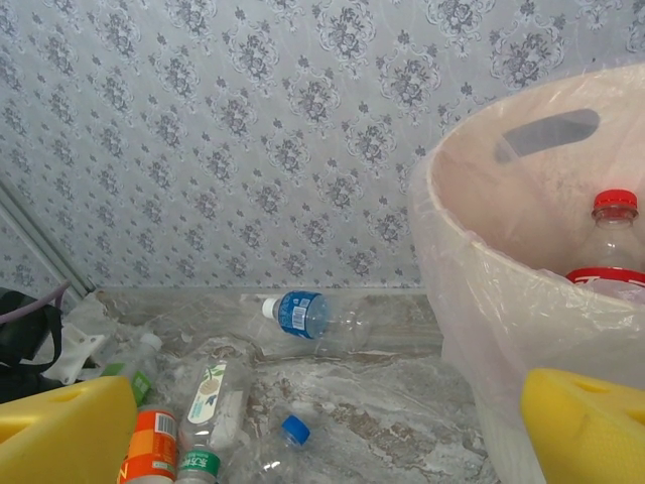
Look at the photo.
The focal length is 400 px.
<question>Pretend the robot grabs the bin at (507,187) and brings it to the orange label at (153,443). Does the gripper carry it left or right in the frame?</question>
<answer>Left.</answer>
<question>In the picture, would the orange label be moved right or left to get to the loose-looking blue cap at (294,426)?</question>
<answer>Right.</answer>
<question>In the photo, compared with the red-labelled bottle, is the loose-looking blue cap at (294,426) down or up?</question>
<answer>Down.</answer>
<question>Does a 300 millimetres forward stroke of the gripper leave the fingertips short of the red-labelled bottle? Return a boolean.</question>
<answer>False</answer>
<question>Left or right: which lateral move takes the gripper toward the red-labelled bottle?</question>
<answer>Right.</answer>
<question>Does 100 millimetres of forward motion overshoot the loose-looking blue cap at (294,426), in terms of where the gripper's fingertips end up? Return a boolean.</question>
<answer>False</answer>
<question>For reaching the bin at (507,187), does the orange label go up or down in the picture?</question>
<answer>Up.</answer>
